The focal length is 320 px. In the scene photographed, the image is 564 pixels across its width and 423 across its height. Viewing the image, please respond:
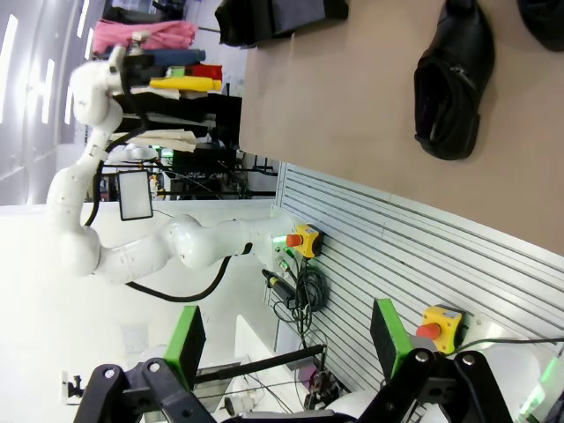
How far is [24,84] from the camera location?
8.664 ft

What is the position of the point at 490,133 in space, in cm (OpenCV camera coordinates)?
(29.2, -11.9, 37.5)

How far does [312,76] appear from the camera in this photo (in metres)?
0.726

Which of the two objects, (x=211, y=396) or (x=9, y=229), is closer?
(x=9, y=229)

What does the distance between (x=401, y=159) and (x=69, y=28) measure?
15.982 ft

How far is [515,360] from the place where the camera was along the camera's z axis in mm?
398

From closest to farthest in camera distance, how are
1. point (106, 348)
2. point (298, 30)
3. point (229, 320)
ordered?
point (298, 30)
point (106, 348)
point (229, 320)

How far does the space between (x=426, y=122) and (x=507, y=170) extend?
0.132m

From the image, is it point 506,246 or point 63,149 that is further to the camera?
point 63,149

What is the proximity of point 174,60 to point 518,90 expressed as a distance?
192.5cm

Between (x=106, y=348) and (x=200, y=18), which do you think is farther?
(x=200, y=18)

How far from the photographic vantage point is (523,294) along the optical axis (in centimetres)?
43.9

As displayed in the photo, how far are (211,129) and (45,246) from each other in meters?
1.435

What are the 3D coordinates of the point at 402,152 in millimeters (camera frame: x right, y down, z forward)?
(206, -114, 520)

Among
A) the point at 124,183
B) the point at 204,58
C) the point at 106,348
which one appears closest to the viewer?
the point at 124,183

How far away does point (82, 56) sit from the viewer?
143.48 inches

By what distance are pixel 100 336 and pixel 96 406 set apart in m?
1.391

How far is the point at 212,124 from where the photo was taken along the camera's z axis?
2.136m

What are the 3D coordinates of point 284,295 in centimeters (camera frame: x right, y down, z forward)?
(0.3, 26.9, 109.0)

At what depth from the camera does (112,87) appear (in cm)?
70.2

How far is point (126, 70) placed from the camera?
0.667 metres

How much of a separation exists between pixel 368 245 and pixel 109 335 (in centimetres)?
113.3

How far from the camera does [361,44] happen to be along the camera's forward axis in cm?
57.3
